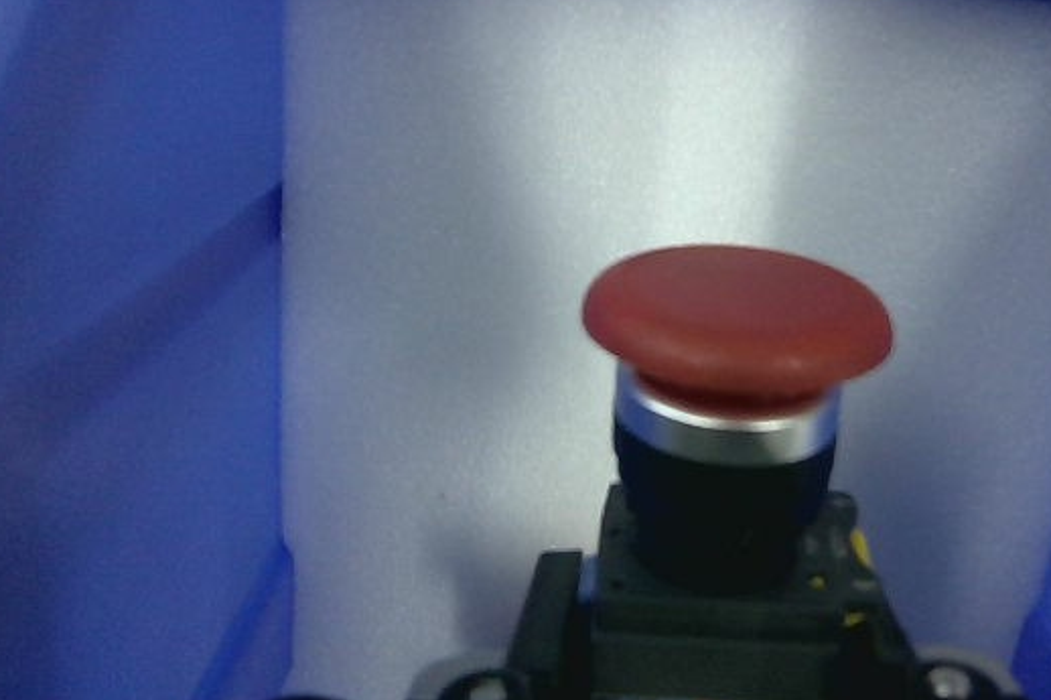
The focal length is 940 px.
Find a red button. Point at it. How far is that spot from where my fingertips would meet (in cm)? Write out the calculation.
Where the fingertips would meet: pixel (696, 605), depth ≈ 16.0 cm
Red button: pixel (725, 327), depth ≈ 13.3 cm
Forward = object depth − fingertip depth = 13.3 − 16.0 = -2.7 cm
Right of the fingertips ≈ 0.2 cm
Down from the fingertips ≈ -4.9 cm
Straight-line distance = √(forward² + right² + down²) = √((-2.7)² + 0.2² + (-4.9)²) = 5.6 cm
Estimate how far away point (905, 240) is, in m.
0.204
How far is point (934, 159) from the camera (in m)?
0.200
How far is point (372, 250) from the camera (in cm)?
20.2
